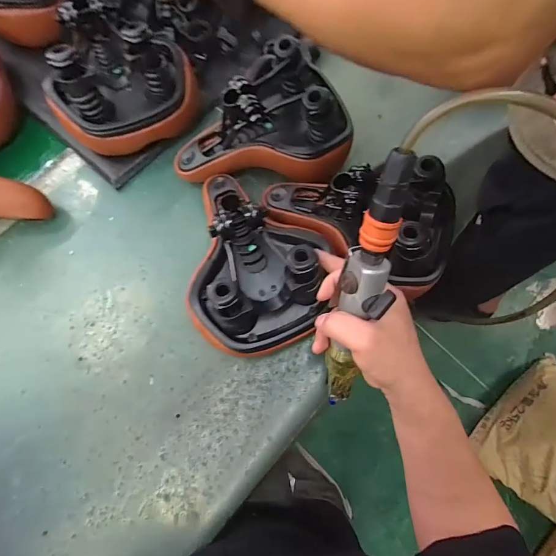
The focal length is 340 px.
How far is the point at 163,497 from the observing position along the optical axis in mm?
406

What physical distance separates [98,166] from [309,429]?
3.241 ft

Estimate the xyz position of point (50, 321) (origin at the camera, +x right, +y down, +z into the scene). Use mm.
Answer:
(-308, 61, 483)

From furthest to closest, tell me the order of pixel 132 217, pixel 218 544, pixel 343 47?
1. pixel 132 217
2. pixel 218 544
3. pixel 343 47

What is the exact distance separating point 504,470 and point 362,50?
4.031ft

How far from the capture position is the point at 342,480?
1.090 meters

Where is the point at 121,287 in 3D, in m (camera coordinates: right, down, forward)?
(-0.218, 0.016, 0.494)

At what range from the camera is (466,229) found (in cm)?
51.0

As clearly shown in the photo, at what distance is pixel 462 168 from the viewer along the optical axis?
21.15 inches

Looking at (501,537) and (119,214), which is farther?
(119,214)

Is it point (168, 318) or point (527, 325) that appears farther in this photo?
point (527, 325)

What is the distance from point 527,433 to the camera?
0.915 m

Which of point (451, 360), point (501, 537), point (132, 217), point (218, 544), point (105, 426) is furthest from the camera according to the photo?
point (451, 360)

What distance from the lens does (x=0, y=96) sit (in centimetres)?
54.1

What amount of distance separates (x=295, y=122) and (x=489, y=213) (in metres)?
0.308

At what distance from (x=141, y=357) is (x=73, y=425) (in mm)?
113

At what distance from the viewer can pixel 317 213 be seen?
0.464m

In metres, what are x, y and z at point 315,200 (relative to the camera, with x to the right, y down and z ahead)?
(0.053, -0.103, 0.469)

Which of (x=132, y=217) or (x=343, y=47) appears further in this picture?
(x=132, y=217)

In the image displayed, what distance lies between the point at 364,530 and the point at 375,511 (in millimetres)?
76

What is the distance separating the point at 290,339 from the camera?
0.417 m

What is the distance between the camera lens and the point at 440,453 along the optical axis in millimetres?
302

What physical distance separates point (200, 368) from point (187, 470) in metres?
0.123
